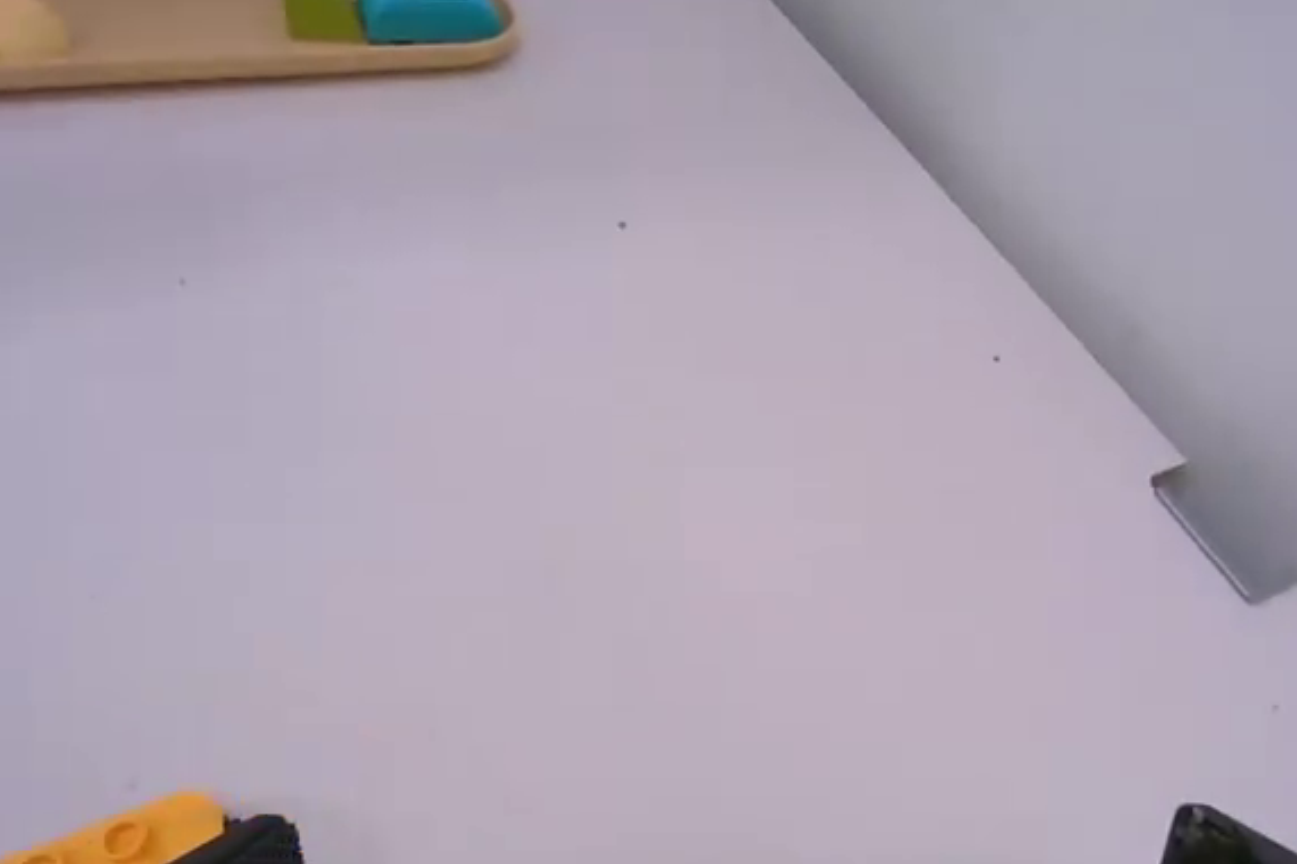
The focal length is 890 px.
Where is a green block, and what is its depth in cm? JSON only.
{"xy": [325, 12], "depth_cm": 40.1}
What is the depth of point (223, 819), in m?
0.205
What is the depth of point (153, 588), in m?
0.253
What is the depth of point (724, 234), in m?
0.402
